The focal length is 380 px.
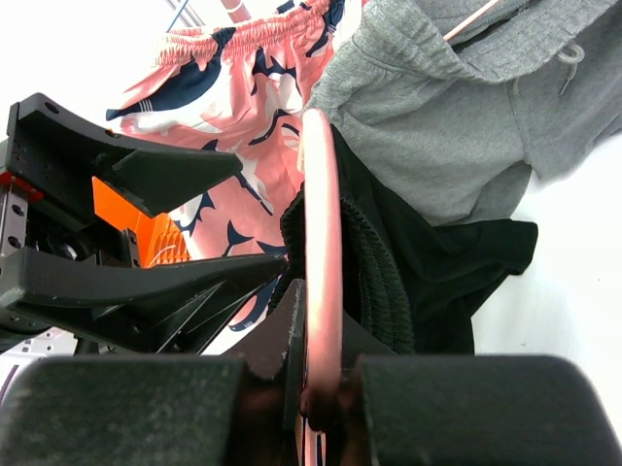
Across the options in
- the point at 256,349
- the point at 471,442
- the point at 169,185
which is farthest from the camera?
the point at 169,185

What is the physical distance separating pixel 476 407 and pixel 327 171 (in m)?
0.07

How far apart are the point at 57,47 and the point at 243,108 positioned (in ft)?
2.04

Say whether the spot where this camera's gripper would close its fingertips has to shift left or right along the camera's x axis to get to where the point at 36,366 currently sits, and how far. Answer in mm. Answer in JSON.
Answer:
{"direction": "left", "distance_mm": 23}

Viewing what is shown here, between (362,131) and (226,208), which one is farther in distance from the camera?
(226,208)

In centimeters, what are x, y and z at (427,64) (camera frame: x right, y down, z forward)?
(8.3, -12.8, 28.1)

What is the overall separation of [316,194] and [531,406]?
0.209ft

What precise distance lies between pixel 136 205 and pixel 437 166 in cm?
28.6

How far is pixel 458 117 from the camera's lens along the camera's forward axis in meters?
0.38

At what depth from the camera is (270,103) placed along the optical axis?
1.344ft

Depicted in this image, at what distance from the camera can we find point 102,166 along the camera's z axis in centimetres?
22.7

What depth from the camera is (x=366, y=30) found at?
26.6cm

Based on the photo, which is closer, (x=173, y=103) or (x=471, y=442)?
(x=471, y=442)

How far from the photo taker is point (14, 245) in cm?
16.0

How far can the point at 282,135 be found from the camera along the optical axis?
0.48 metres

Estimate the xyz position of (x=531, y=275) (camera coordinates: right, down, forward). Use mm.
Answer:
(282, 50, 493)

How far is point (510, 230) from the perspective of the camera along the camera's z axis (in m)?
0.52

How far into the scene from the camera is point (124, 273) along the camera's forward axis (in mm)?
164

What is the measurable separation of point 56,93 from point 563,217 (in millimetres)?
931

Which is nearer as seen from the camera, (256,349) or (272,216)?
(256,349)

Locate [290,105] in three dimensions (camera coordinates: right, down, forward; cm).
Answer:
(-2.8, -14.8, 42.8)

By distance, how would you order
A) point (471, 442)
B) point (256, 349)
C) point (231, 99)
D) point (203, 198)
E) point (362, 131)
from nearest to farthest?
point (471, 442), point (256, 349), point (362, 131), point (231, 99), point (203, 198)

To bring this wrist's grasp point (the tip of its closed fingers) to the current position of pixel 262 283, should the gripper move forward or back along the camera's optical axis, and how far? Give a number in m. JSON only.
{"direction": "forward", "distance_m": 0.060}

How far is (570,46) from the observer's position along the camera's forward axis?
11.55 inches

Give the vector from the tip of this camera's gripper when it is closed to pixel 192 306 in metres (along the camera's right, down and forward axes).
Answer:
(-0.059, 0.015, 0.040)

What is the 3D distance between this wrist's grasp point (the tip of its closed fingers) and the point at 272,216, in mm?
362

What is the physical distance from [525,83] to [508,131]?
53 millimetres
